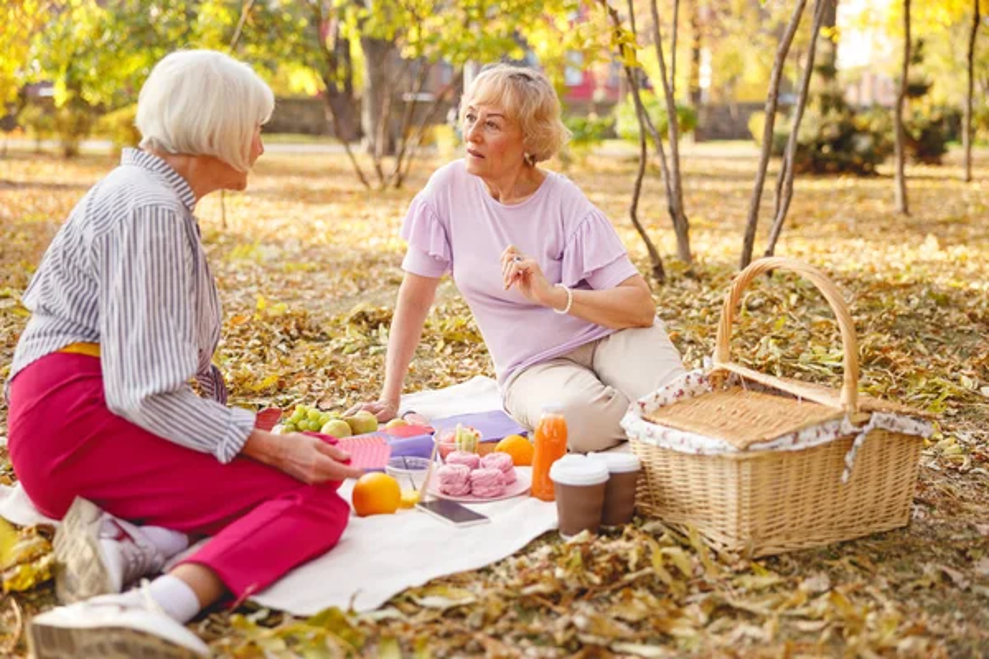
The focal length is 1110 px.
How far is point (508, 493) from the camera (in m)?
3.52
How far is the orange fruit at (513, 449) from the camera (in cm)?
384.2
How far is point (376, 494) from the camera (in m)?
3.31
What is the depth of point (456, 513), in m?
3.30
